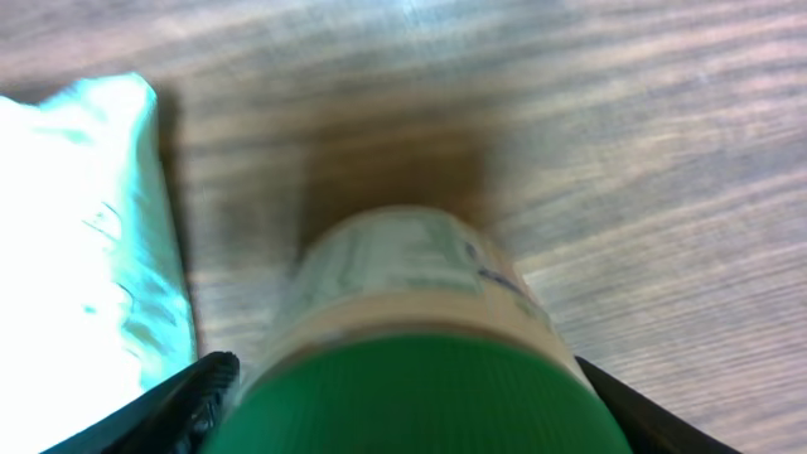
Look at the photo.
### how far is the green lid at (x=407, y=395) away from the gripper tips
1.8 in

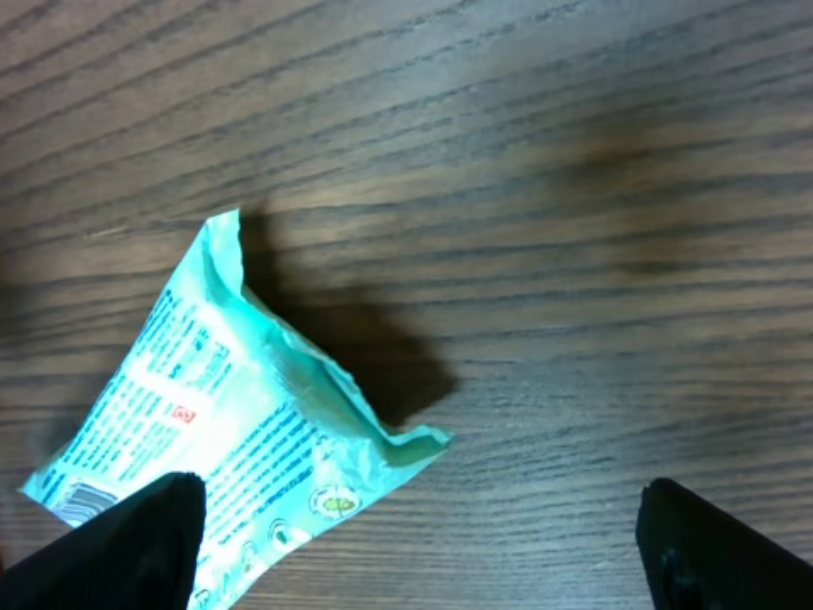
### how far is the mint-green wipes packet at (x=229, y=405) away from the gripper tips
2.5 in

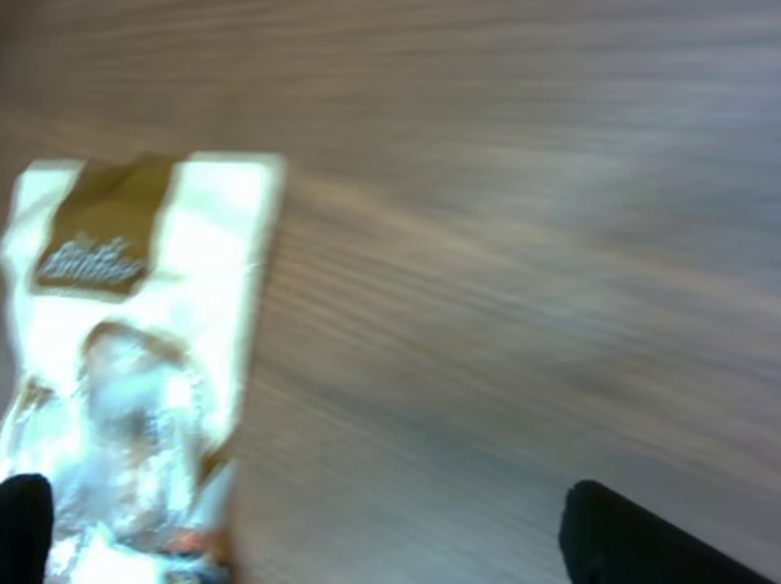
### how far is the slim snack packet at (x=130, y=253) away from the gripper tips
6.6 in

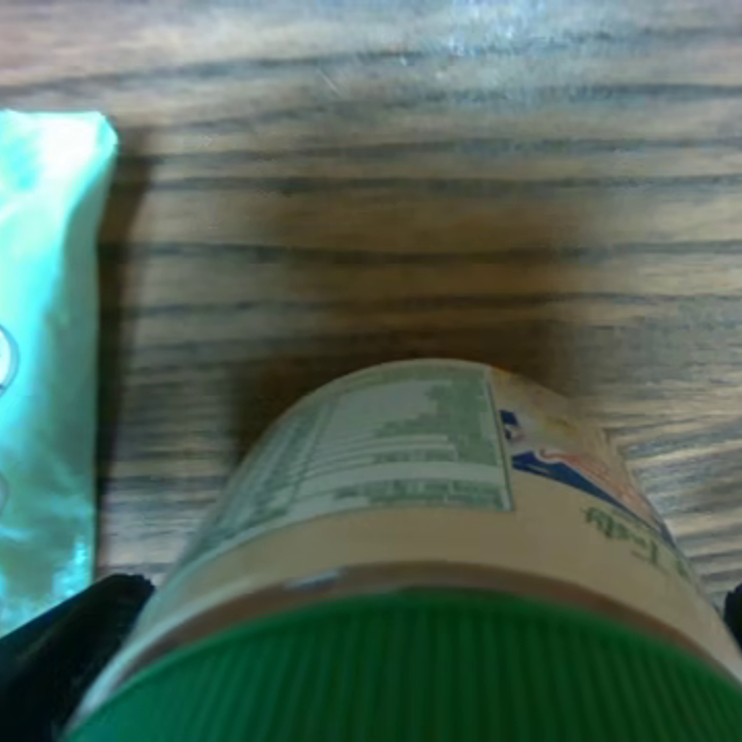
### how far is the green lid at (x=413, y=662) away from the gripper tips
1.8 in

